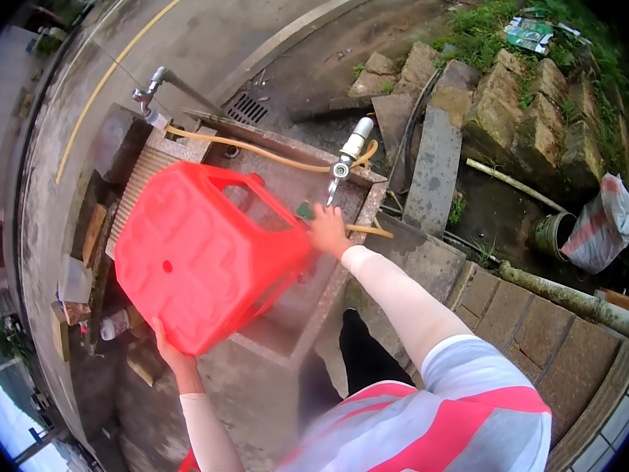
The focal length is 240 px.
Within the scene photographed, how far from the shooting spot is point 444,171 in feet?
4.176

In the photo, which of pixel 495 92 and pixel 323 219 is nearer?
pixel 323 219

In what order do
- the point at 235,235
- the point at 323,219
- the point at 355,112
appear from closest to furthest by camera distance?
the point at 235,235
the point at 323,219
the point at 355,112

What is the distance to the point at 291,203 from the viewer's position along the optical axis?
0.815m

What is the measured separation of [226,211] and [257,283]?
0.123 m

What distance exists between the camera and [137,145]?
2.097 ft

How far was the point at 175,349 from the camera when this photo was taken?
0.354m

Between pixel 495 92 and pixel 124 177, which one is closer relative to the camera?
pixel 124 177

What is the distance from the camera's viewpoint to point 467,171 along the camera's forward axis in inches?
52.89

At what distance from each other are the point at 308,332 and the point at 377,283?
33.6cm

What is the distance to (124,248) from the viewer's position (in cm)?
36.1

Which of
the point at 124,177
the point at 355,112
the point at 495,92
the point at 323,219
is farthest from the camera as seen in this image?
the point at 355,112

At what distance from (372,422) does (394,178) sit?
1471mm

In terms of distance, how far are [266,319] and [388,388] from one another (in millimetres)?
521

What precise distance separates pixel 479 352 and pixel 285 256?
0.363 m

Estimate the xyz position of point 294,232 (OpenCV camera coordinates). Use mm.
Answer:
(-48, -8, 564)

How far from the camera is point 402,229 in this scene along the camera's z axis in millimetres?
1139

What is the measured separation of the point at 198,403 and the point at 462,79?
2014 mm

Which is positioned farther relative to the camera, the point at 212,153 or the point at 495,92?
the point at 495,92

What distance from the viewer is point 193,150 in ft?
2.132

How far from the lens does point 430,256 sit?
3.717 ft

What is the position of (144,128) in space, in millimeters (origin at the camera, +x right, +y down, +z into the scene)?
(-597, -377, 634)

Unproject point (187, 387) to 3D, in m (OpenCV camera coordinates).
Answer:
(-0.228, 0.272, 0.327)
